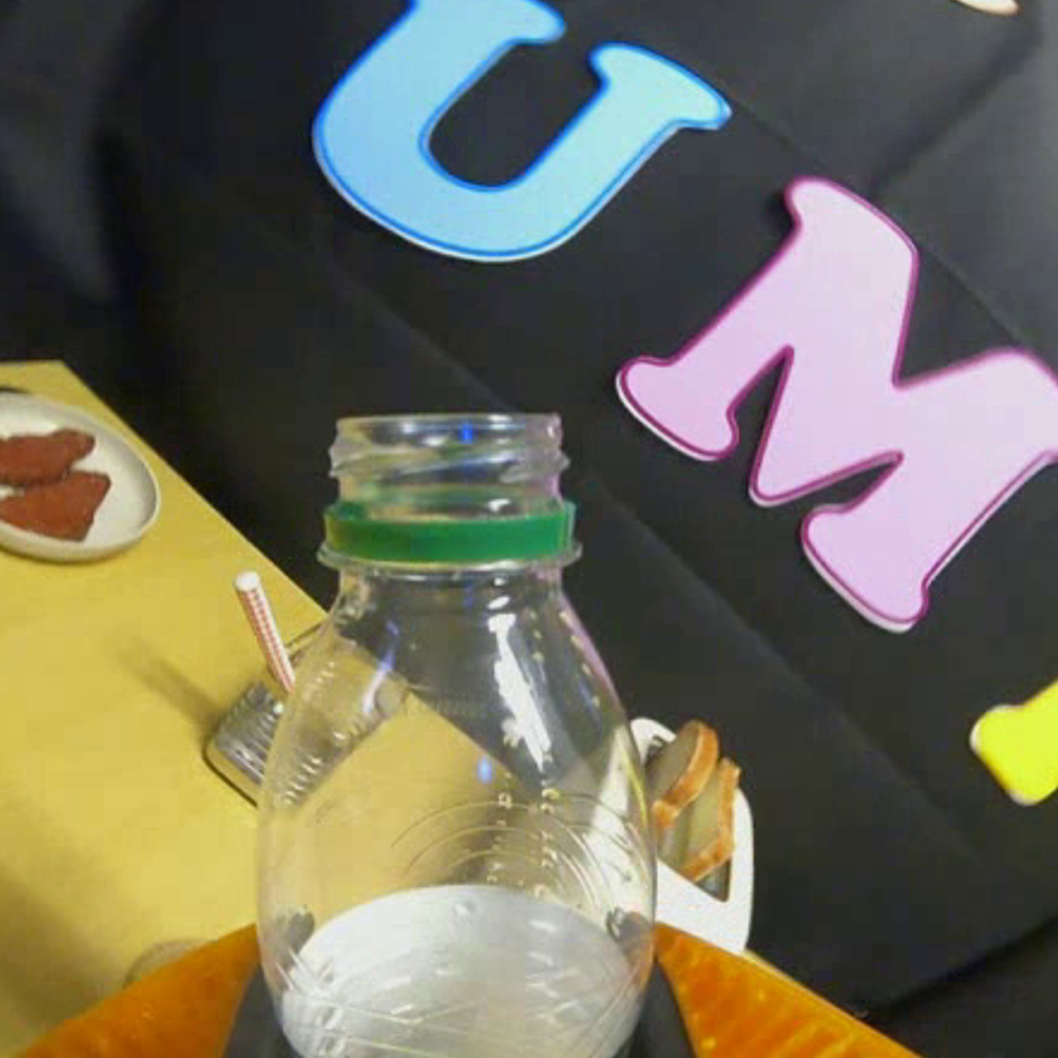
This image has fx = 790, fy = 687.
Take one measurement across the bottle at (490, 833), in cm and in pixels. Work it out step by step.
True size ≈ 5.2 cm
Edges: (262, 833), (651, 833)
Size in the image = 651 - 262 = 389 px
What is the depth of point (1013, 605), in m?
0.580
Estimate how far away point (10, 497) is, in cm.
54.2
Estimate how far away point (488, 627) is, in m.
0.093
